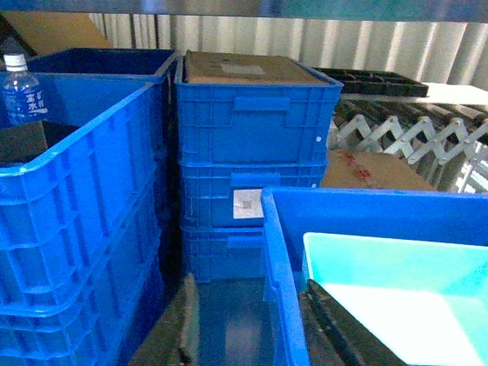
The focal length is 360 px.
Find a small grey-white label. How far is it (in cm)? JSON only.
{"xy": [247, 206], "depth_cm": 77.2}
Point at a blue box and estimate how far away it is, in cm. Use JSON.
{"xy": [231, 123], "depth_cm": 67.5}
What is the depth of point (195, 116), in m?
0.66
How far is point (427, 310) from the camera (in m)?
0.57
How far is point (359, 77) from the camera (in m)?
1.37
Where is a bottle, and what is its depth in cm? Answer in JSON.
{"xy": [23, 93], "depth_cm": 58.6}
